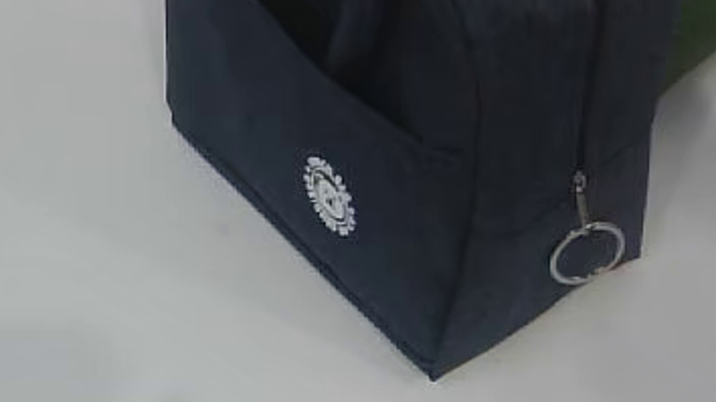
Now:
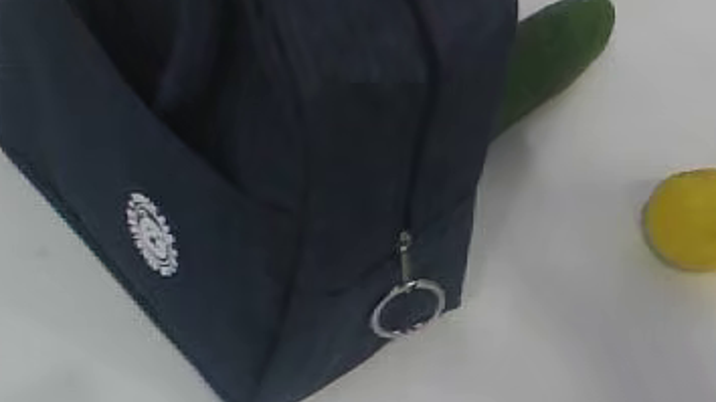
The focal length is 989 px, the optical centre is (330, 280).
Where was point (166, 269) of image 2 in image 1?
[344, 229]
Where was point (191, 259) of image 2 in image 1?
[367, 216]
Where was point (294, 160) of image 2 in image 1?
[464, 100]
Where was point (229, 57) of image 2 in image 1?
[396, 6]
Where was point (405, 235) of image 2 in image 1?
[579, 176]
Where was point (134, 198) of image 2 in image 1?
[311, 163]
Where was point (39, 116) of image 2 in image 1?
[217, 96]
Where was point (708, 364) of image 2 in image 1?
out of view
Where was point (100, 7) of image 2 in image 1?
out of view
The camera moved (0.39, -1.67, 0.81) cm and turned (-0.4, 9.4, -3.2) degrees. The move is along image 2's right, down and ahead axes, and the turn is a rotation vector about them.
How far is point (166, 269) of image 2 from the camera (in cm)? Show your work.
Same point in image 1: (344, 229)
Lens distortion: small
With the camera's turn undone = (344, 229) rotated by (0.4, -9.4, 3.2) degrees = (184, 218)
Disparity in y = 218 - 269 = -51 px
Pixels from centre = 218 - 280 = -62 px
Depth = (focal length * move down - pixels from centre * move ahead) / disparity = (989 * (-1.67) - (-62) * 0.81) / (-51) = (-1651.63 - (-50.22)) / (-51) = -1601.41 / (-51) = 31.4 cm
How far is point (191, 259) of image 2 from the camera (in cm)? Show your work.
Same point in image 1: (367, 216)
Lens distortion: small
With the camera's turn undone = (367, 216) rotated by (0.4, -9.4, 3.2) degrees = (208, 206)
Disparity in y = 206 - 259 = -53 px
Pixels from centre = 206 - 280 = -74 px
Depth = (focal length * move down - pixels from centre * move ahead) / disparity = (989 * (-1.67) - (-74) * 0.81) / (-53) = (-1651.63 - (-59.94)) / (-53) = -1591.69 / (-53) = 30.0 cm
